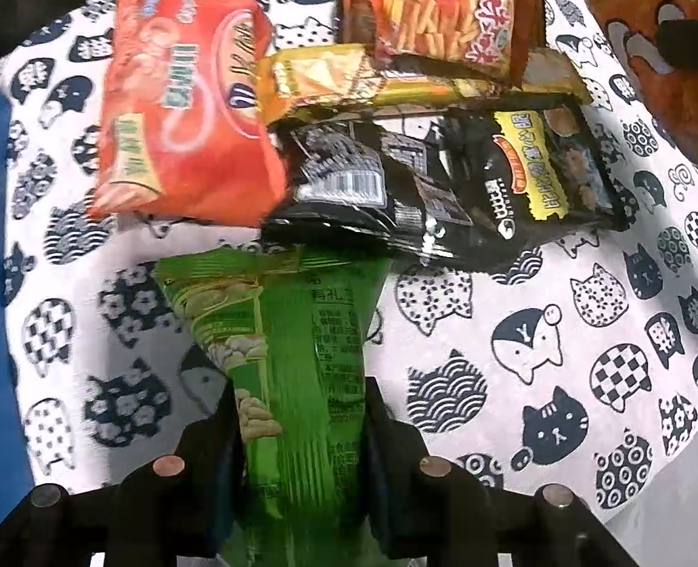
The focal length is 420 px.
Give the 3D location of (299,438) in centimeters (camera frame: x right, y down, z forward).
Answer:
(-1.0, 3.5, 8.8)

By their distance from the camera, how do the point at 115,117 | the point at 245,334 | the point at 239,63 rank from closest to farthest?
the point at 245,334 < the point at 115,117 < the point at 239,63

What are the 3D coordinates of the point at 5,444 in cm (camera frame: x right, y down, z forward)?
(-15.1, 7.5, 12.8)

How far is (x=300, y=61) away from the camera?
19.5cm

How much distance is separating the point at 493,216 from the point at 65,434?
228 mm

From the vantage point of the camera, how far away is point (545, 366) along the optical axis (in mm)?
193

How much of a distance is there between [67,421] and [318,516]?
135 mm

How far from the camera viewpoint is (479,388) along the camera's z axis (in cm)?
18.6

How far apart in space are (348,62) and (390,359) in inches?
6.04

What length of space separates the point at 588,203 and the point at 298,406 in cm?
20.2

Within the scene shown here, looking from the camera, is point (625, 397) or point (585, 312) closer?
point (625, 397)

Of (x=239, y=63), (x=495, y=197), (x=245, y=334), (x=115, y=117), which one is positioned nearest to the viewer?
(x=245, y=334)

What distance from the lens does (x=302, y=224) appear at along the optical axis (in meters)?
0.135

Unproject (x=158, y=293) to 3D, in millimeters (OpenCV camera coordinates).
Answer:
(-84, 4, 170)

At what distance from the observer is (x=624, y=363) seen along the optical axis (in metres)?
0.190

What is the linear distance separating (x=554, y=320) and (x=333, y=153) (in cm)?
14.4

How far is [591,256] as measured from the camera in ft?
0.725

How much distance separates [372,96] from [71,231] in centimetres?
16.5

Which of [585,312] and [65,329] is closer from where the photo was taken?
[65,329]

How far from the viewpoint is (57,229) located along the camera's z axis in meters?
0.165

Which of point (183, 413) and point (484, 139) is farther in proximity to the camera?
point (484, 139)

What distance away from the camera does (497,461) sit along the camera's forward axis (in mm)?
172

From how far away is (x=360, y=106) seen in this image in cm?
20.0
